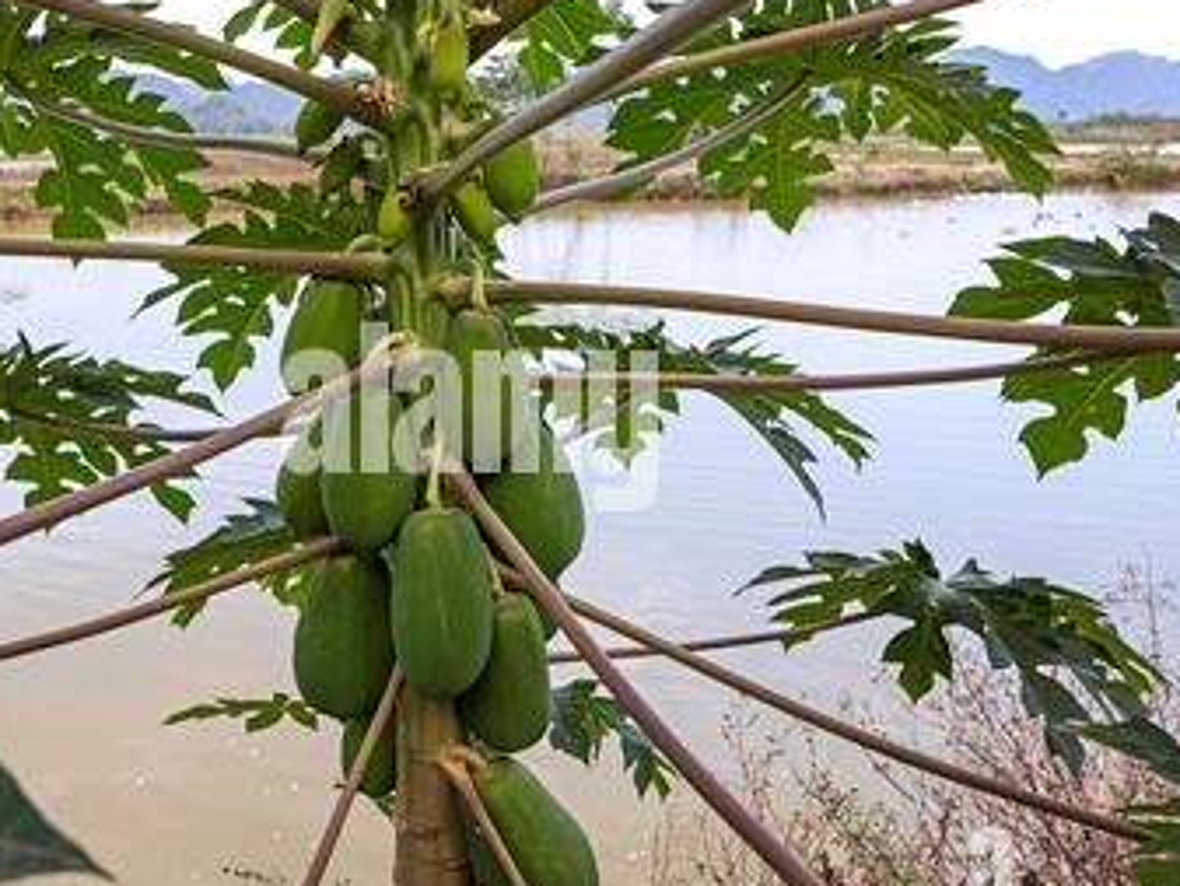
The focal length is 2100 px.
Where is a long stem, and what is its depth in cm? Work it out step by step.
Location: (856, 737)
Edge pixels: (568, 597), (1136, 835)
Apparent size = √((1136 - 568)² + (835 - 597)²) = 616 px
Actual size ≈ 58.4 cm
Distance = focal length · actual size / apparent size = 2100 · 58.4 / 616 = 199.1 cm
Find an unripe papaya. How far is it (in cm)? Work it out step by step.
Location: (442, 604)
Edge pixels: (439, 509), (442, 698)
Apparent size = √((442 - 439)² + (698 - 509)²) = 189 px
Actual size ≈ 16.1 cm
Distance = focal length · actual size / apparent size = 2100 · 16.1 / 189 = 178.9 cm
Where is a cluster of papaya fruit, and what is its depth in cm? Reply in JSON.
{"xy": [439, 572], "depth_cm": 178.7}
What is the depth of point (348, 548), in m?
1.885
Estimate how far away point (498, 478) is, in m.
1.908
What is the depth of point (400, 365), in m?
1.852
